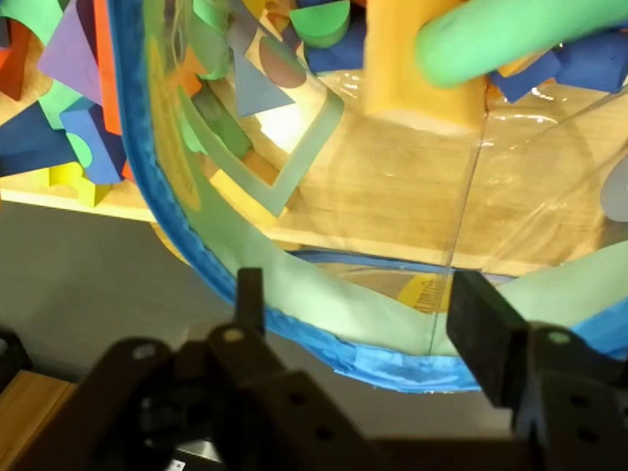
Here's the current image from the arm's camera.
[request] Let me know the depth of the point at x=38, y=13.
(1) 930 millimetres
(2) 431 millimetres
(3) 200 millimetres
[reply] (2)
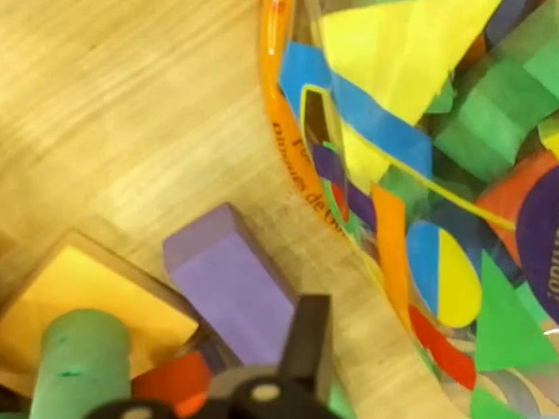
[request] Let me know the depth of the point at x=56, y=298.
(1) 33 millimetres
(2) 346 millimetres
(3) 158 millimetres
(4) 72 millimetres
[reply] (2)
